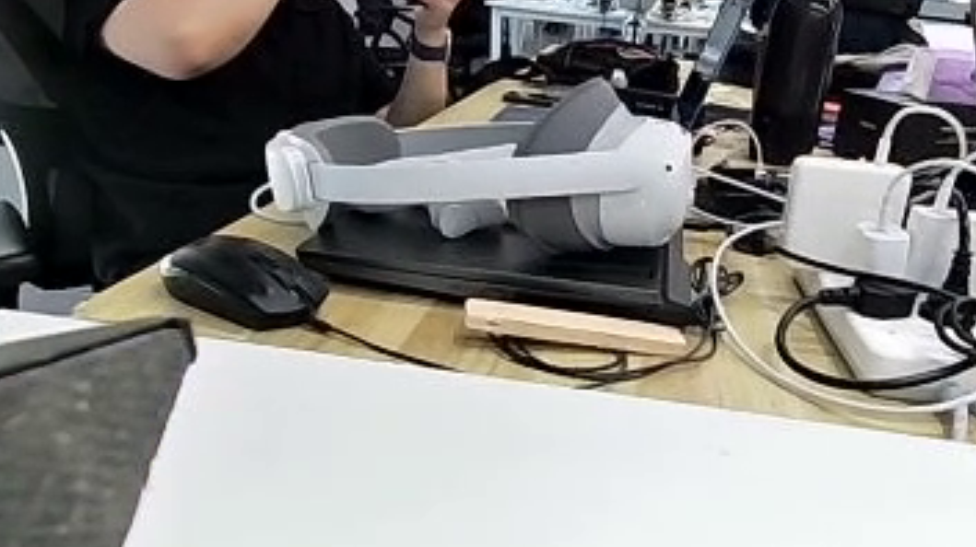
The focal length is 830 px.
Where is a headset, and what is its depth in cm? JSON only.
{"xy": [593, 178], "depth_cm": 53.0}
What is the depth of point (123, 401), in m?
0.080
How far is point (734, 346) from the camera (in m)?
0.539
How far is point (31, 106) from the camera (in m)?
0.924
